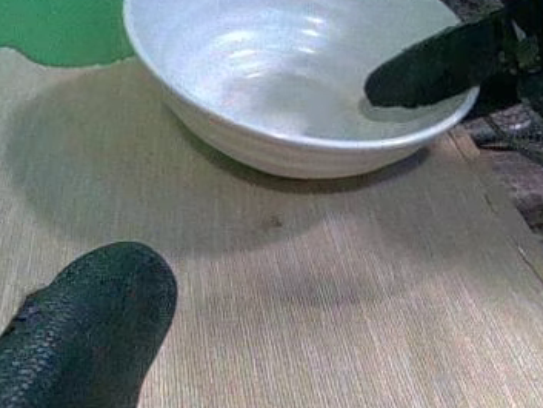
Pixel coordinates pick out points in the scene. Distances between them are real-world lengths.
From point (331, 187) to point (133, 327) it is 9.0 inches.
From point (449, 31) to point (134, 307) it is 8.9 inches.
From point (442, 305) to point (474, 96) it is 3.6 inches.
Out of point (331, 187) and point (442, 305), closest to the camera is point (442, 305).
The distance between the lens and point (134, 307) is 3.4 inches.
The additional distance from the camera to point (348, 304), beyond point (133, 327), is 6.8 inches.
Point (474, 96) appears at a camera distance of 10.6 inches.
